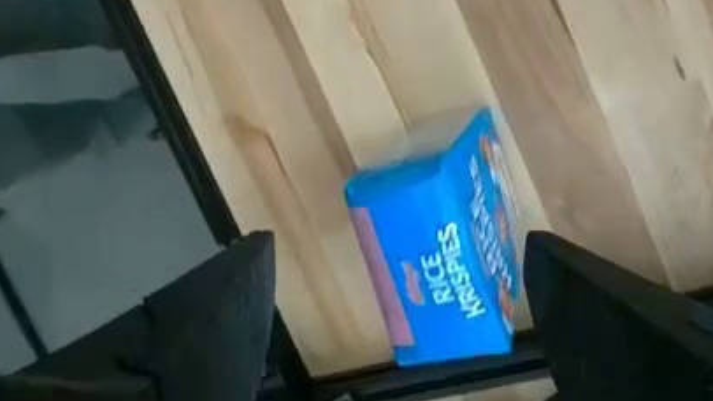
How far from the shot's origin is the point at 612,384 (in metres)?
0.079

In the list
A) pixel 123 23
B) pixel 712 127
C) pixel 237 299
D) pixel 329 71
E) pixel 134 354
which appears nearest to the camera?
pixel 134 354

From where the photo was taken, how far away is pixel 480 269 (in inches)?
7.63

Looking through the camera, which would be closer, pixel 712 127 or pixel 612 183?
pixel 712 127

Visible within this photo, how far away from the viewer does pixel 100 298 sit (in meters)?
1.354

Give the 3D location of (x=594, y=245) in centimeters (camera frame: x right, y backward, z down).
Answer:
(12.5, -30.4, 2.3)

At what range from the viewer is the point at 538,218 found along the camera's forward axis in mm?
310

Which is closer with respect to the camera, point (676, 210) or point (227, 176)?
point (676, 210)

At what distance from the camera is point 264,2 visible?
317 mm

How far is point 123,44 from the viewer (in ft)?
1.191

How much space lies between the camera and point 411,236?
0.192 meters

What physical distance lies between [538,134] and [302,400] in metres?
0.223

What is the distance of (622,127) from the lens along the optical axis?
28.1 cm

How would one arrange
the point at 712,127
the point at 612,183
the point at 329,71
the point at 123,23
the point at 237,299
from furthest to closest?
the point at 123,23 → the point at 329,71 → the point at 612,183 → the point at 712,127 → the point at 237,299

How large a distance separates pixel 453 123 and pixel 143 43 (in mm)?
213

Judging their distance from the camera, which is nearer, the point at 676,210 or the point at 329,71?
the point at 676,210

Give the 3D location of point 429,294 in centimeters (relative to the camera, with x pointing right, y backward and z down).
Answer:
(2.5, -19.8, 3.2)

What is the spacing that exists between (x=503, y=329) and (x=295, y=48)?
0.650 ft

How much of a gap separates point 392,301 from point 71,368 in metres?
0.151

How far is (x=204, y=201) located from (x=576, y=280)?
0.321m

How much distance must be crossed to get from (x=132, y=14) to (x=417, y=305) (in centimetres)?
27.2

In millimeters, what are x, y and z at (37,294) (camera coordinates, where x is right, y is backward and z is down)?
(-799, -1421, 234)

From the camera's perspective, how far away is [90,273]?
133.5 centimetres
